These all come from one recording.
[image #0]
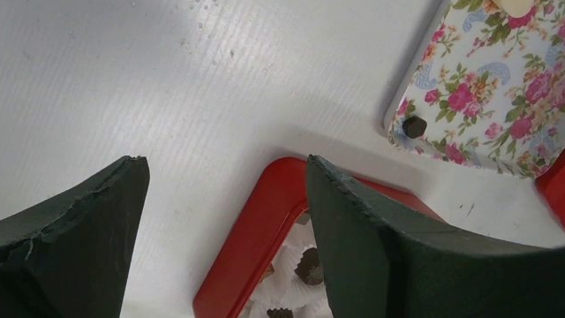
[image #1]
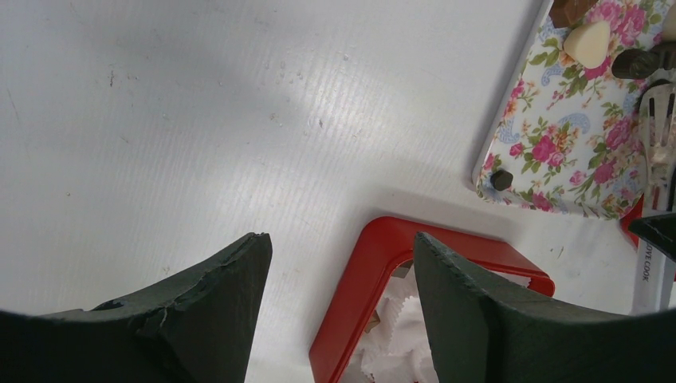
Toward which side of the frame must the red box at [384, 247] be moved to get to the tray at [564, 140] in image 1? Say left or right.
Right
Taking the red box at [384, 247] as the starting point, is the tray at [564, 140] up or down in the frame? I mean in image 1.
Up
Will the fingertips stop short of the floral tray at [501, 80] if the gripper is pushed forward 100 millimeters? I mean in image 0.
Yes
